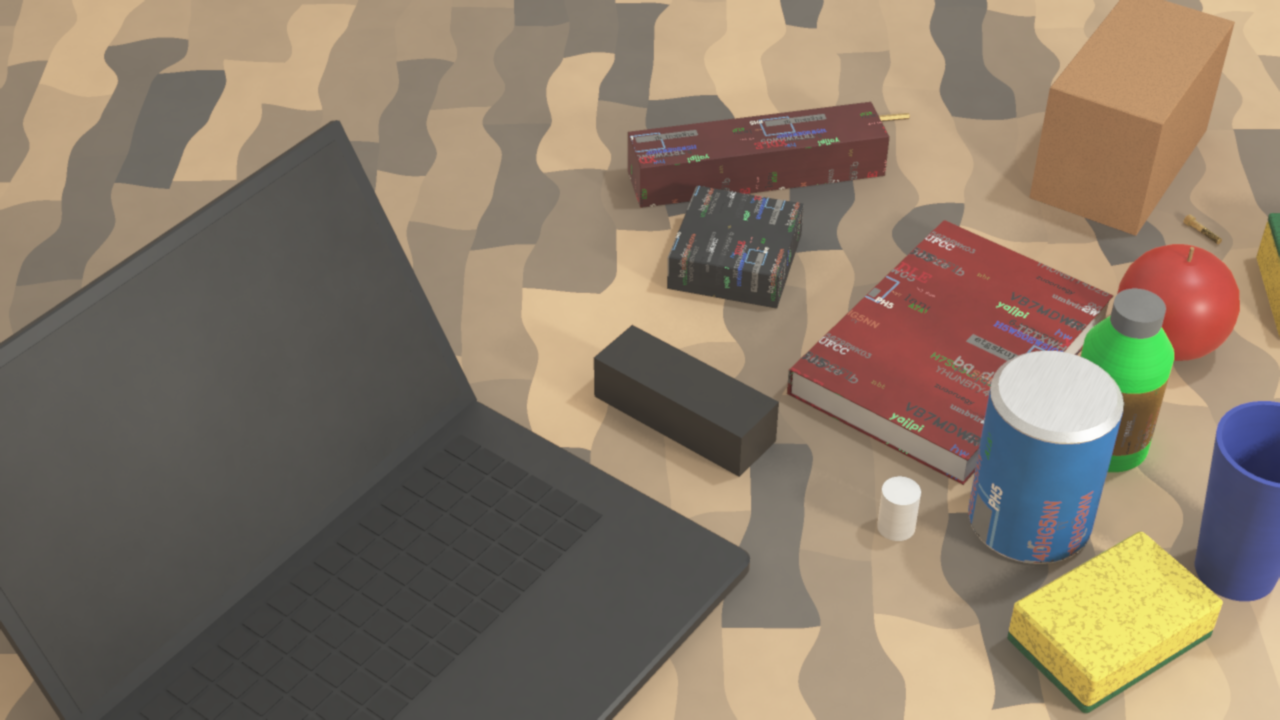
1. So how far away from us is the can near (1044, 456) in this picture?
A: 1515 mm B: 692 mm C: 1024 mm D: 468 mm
C
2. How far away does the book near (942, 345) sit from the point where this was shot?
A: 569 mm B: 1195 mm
B
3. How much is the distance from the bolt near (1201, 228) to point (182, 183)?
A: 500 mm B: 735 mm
B
